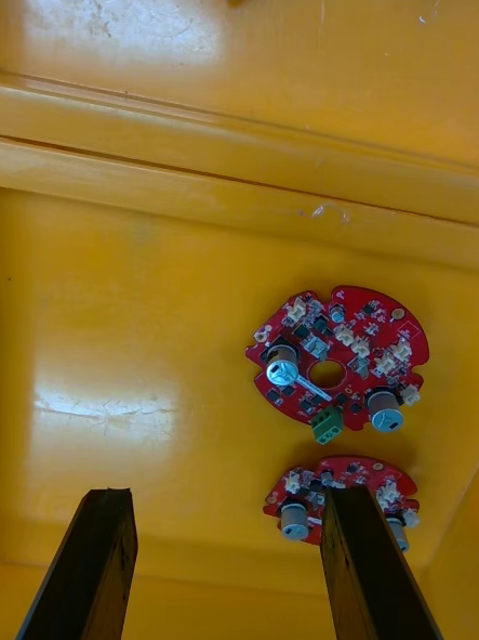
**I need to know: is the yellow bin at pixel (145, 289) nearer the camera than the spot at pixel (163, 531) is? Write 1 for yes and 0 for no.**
1

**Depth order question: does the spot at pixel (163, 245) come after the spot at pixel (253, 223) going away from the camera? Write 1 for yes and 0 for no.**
1

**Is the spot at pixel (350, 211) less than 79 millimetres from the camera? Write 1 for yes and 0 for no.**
0

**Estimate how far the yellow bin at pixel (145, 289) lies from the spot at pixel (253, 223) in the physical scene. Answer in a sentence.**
It comes to 94 millimetres.

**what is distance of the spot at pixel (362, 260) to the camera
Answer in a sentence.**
It's about 215 millimetres away.

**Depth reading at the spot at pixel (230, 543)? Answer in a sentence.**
I'd estimate 296 millimetres.

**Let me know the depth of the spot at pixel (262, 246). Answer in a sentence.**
I'd estimate 211 millimetres.

